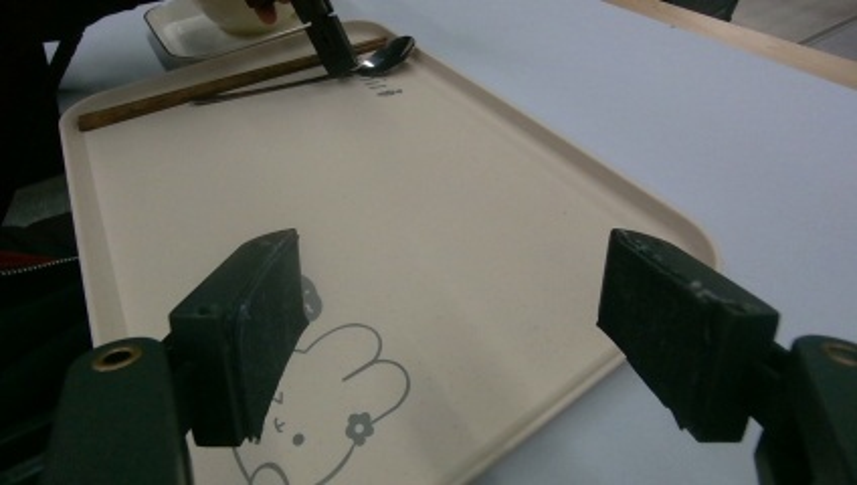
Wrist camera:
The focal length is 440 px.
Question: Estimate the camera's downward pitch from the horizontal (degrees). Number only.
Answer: 47

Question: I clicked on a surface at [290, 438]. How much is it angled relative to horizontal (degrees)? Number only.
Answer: 1

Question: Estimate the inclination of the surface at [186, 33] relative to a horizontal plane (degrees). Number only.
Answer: 2

